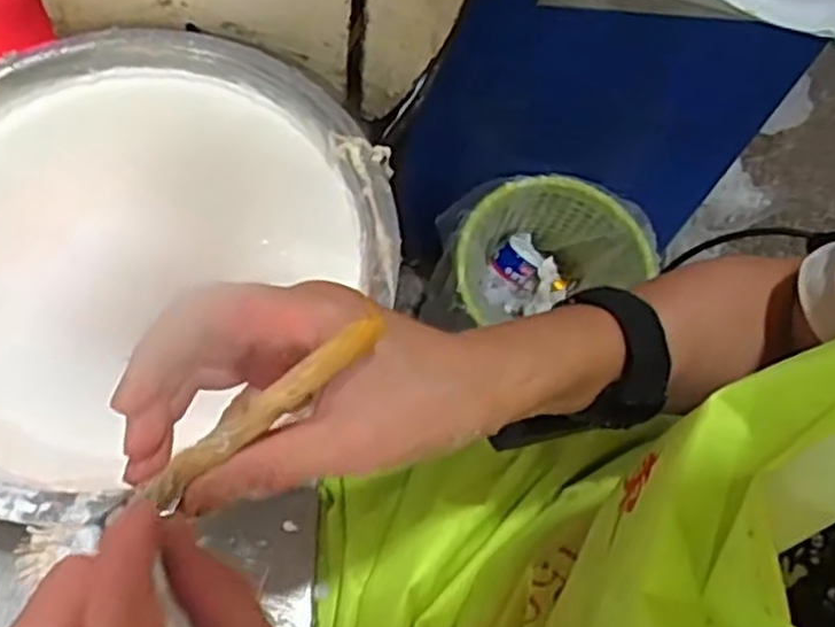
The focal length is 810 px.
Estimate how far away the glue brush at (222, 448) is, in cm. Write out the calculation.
Opposite edges: (19, 569), (382, 336)
Actual span across the view ≈ 14.1 cm
Span in pixels = √((382 - 19)² + (569 - 336)²) = 431 px
Distance from the camera = focal length × actual span / span in pixels = 810 × 14.1 / 431 = 26.5 cm
